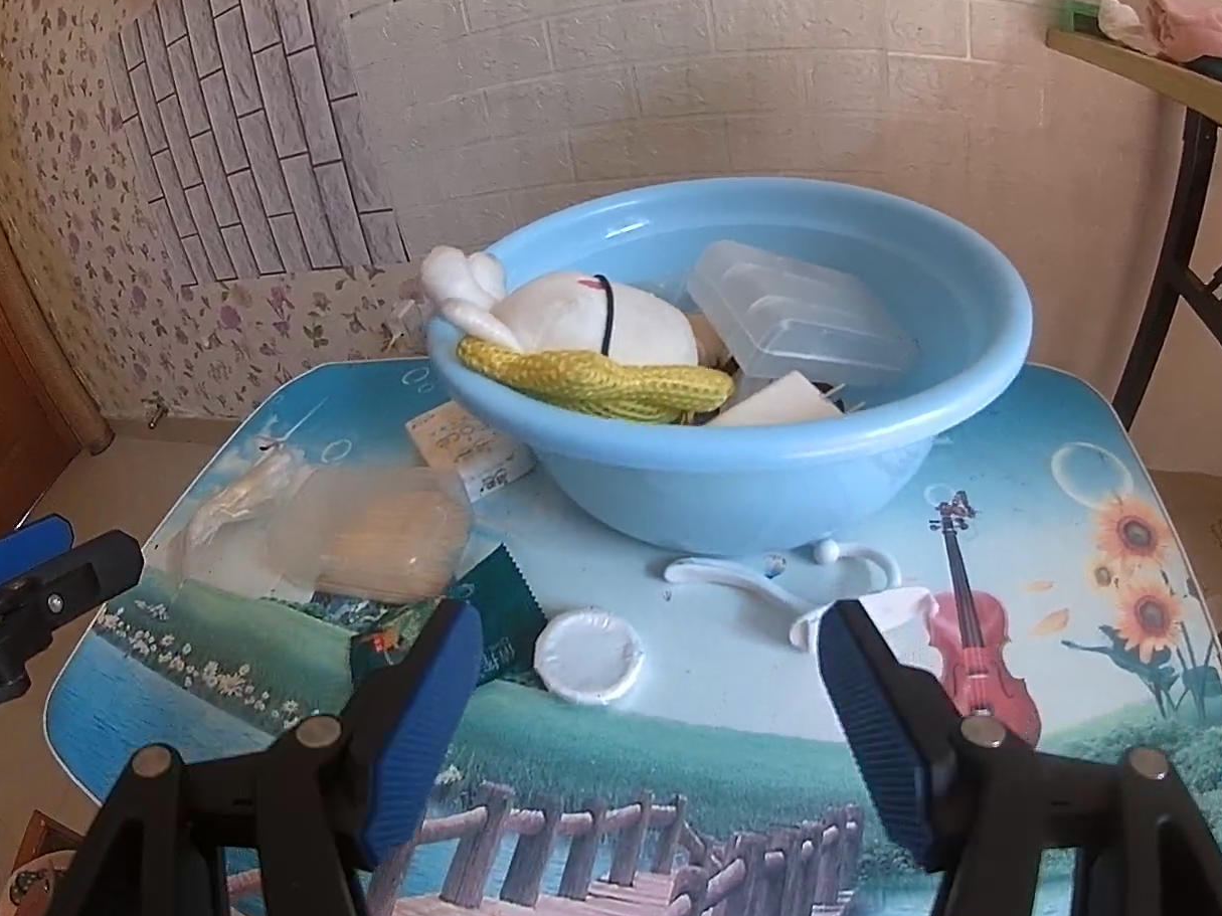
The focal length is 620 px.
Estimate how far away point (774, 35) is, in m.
0.565
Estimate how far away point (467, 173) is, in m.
0.759
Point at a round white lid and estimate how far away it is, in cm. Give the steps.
Pixel: (589, 658)
Edges: (536, 648), (642, 666)
Size in pixels = √((642 − 536)² + (666 − 648)²) = 108 px
Real size ≈ 3.8 cm
Distance = focal length × real size ÷ size in pixels = 620 × 3.8 ÷ 108 = 21.8 cm
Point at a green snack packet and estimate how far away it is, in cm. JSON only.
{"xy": [511, 605], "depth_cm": 23.1}
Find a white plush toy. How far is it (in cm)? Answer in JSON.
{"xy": [597, 331], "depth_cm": 20.2}
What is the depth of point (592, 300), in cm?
20.8
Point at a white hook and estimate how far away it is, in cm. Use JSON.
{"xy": [758, 582], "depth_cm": 23.0}
